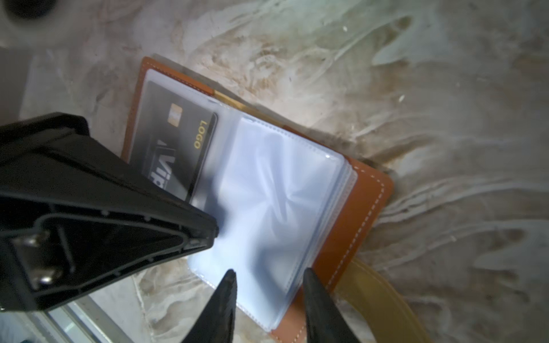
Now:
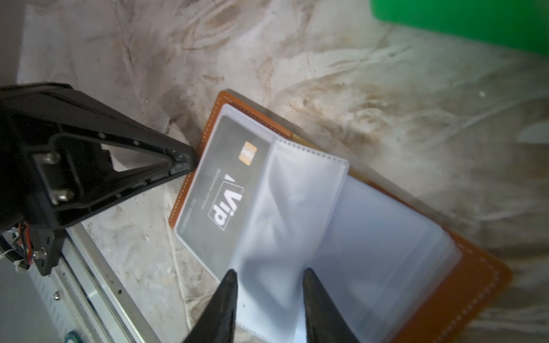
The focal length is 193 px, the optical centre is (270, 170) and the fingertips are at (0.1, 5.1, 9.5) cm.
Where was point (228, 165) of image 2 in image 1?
[158, 130]
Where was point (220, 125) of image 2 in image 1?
[146, 92]
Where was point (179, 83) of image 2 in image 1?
[100, 58]
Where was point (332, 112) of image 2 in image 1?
[236, 64]
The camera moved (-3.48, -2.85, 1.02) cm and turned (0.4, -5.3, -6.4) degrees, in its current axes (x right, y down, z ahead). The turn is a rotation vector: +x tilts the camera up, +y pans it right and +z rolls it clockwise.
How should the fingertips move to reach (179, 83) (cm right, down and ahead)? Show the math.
Same point in image 1: (100, 58)
Lens distortion: small
Corrected for the turn = (100, 58) rotated by (-0.4, 5.3, 6.4) degrees = (142, 51)
Disparity in x = 142 - 179 = -37 px
Pixels from centre = 142 - 270 = -128 px
Depth = (focal length × move right - pixels from centre × move ahead) / disparity = (193 × (-3.48) - (-128) × 1.02) / (-37) = (-671.64 - (-130.56)) / (-37) = -541.08 / (-37) = 14.6 cm
Right of the camera ≈ -6.9 cm
Down from the camera ≈ -6.2 cm
From the fingertips = (right, down, depth) - fingertips = (-6.9, -6.2, 14.6) - (0.1, 5.1, 9.5) = (-7.0, -11.3, 5.1) cm
If I closed now, would that point be between the fingertips? no
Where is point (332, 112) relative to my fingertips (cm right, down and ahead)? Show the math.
Same point in image 1: (236, 64)
Lens distortion: small
Corrected for the turn = (236, 64) rotated by (-0.4, 5.3, 6.4) degrees = (266, 65)
Disparity in x = 266 - 332 = -66 px
Pixels from centre = 266 - 270 = -4 px
Depth = (focal length × move right - pixels from centre × move ahead) / disparity = (193 × (-3.48) - (-4) × 1.02) / (-66) = (-671.64 - (-4.08)) / (-66) = -667.56 / (-66) = 10.1 cm
Right of the camera ≈ 3.2 cm
Down from the camera ≈ -2.8 cm
From the fingertips = (right, down, depth) - fingertips = (3.2, -2.8, 10.1) - (0.1, 5.1, 9.5) = (3.1, -7.9, 0.6) cm
If I closed now, would that point be between the fingertips? no
